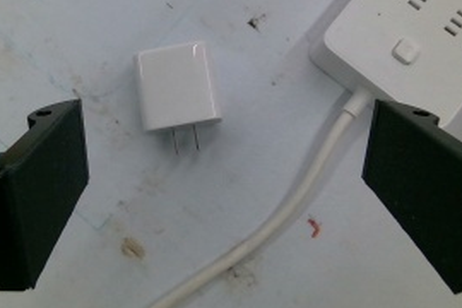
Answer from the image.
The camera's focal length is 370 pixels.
<question>Suppose this picture is shown in a mirrored, selfie-style preview. Does the white charger block at 173,69 appear on the right or left side of the white power strip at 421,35?
Options: left | right</question>
<answer>right</answer>
<question>Numbering them 1 and 2 from the left in this photo, which gets number 1, the white power strip or the white charger block at 173,69?
Options: the white charger block | the white power strip</question>
<answer>the white charger block</answer>
